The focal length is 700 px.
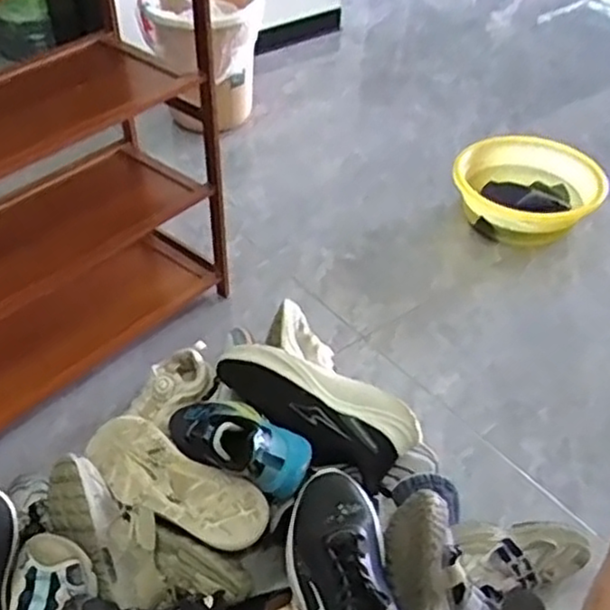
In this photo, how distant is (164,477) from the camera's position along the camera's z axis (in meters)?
0.89

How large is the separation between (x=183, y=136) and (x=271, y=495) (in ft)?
3.48

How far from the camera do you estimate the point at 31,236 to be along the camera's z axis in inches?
44.42

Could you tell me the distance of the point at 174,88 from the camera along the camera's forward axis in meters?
1.07

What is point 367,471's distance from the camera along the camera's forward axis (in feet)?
2.83

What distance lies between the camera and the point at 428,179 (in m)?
1.61

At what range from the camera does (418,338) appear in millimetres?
1235

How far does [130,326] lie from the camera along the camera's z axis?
1.19m

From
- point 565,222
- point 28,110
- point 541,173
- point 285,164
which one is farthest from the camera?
point 285,164

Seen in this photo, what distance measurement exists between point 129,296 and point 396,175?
76.0cm

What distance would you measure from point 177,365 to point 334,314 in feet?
1.06

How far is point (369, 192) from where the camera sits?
1.69m

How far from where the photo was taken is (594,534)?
37.84 inches

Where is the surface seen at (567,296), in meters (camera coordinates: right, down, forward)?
(0.488, -0.010, 1.337)

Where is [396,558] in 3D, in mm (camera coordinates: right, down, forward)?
(107, 296, 790)

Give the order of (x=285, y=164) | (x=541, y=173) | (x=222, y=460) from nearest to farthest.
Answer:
(x=222, y=460)
(x=541, y=173)
(x=285, y=164)

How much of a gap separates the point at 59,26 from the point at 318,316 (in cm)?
108.9

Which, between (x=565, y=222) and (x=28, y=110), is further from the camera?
(x=565, y=222)

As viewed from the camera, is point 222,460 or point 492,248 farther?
point 492,248

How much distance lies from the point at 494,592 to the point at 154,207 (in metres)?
0.81

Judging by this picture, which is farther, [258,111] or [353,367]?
[258,111]

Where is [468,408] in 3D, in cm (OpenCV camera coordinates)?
(26.0, 16.8, 111.2)

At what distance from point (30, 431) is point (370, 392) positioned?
544mm
